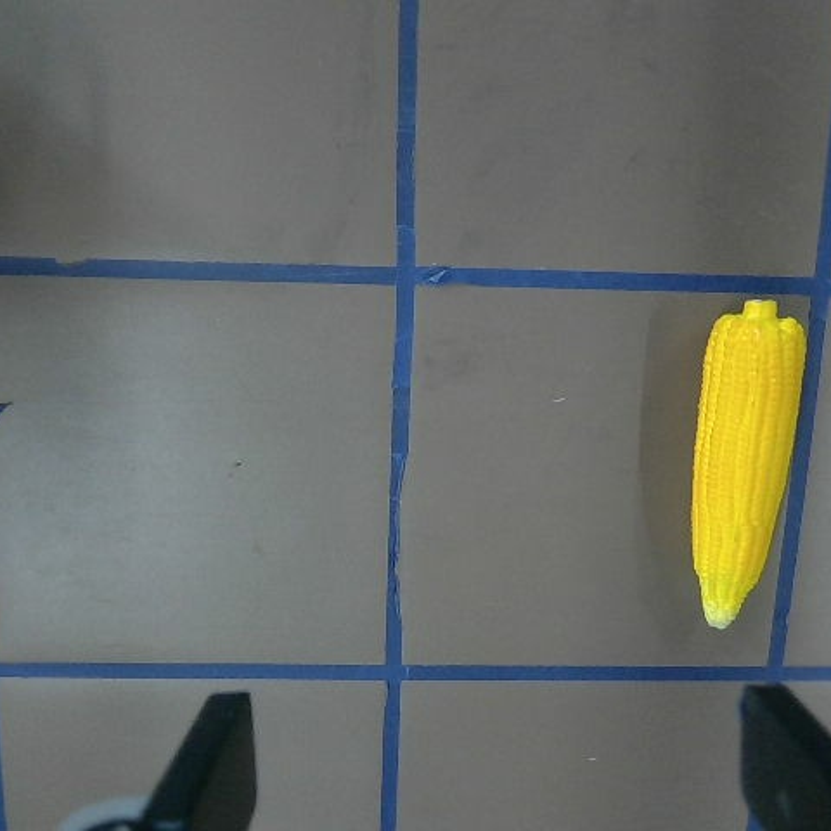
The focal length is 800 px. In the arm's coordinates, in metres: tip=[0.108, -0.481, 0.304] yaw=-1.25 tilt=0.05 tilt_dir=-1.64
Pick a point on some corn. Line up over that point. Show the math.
Corn: pixel (753, 350)
Going straight down, the gripper lands at: (431, 452)
Gap right in the picture ≈ 0.165 m
Gap up in the picture ≈ 0.057 m
Picture right, in the arm's axes = (cos(yaw), sin(yaw)) = (cos(-1.25), sin(-1.25)) = (0.315, -0.949)
Picture up, in the arm's axes = (-sin(yaw), cos(yaw)) = (0.949, 0.315)
Move = gap right × picture right + gap up × picture up = 0.165 × (0.315, -0.949) + 0.057 × (0.949, 0.315) = (0.106, -0.139) m
New position = tip + move = (0.108, -0.481) + (0.106, -0.139) = (0.214, -0.620) m
Length of the move = √(0.106² + (-0.139)²) = 0.175 m
Lined up already (within 0.02 m)? 0.175 ≥ 0.02, so no
